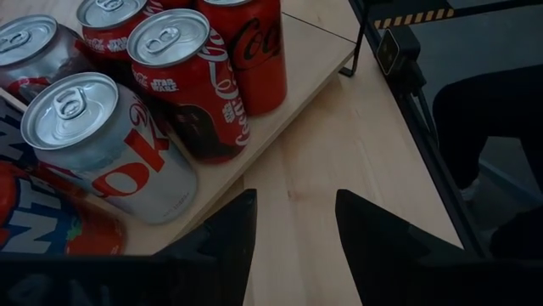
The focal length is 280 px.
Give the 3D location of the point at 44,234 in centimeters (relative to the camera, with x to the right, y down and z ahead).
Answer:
(-13.3, 4.6, 15.8)

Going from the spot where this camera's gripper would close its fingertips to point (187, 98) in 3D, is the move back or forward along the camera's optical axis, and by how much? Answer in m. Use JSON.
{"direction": "forward", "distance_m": 0.056}

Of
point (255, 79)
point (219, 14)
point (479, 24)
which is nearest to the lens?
point (219, 14)

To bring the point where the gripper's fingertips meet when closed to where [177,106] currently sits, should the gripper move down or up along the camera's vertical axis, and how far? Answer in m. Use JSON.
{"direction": "up", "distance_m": 0.050}

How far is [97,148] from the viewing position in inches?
5.56

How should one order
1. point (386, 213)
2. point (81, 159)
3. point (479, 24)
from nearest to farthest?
point (386, 213) < point (81, 159) < point (479, 24)

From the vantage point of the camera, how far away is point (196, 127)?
0.190 m

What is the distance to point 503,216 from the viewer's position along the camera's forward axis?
904 millimetres

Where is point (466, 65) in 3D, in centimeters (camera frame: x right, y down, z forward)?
(98.1, -46.0, 138.2)

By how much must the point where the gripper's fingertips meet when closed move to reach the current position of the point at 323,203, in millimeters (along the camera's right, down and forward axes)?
(42, 30, 174)

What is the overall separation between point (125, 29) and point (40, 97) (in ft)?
0.221

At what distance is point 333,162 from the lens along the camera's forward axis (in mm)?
305

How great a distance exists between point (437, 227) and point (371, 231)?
0.756 ft

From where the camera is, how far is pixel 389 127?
12.62 inches

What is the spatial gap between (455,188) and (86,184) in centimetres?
31.4

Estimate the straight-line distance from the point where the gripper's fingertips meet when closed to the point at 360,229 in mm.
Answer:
31

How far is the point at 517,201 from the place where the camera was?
2.704ft

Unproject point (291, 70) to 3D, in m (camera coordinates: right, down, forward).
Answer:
(0.021, -0.098, 0.319)

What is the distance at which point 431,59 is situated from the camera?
142.6 cm

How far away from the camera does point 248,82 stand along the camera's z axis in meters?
0.224

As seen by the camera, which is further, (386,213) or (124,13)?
(124,13)

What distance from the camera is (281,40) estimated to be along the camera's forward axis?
22.0 cm

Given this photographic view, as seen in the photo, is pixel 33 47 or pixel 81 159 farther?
pixel 33 47

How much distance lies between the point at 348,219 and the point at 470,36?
1.863 meters

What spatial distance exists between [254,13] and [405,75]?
0.215 metres

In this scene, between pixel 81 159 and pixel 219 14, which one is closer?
pixel 81 159
